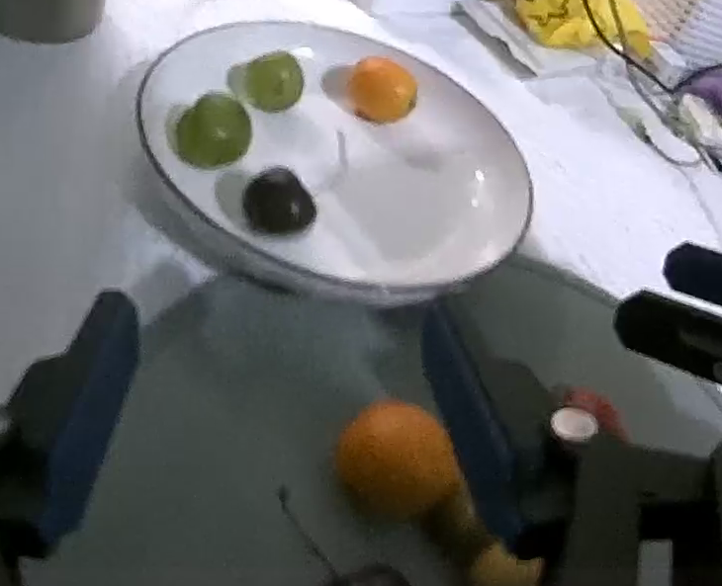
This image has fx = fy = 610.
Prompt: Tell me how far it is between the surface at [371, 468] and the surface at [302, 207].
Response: 10.0 cm

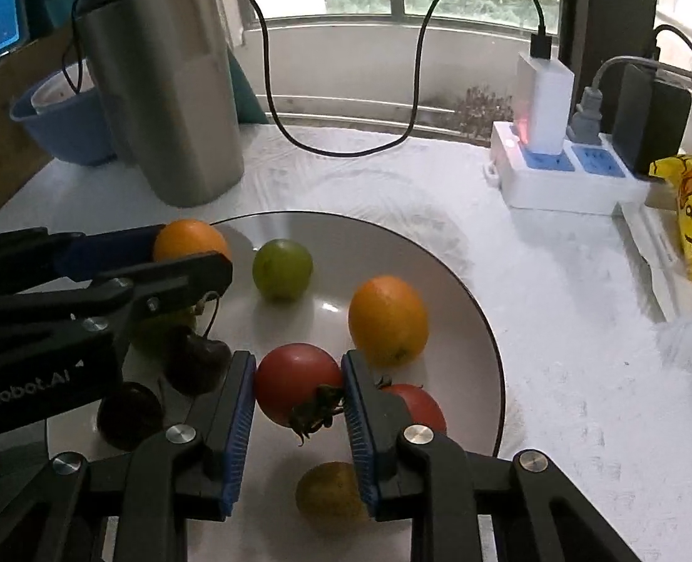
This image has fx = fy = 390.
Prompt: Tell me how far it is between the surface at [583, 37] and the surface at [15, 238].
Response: 39.5 cm

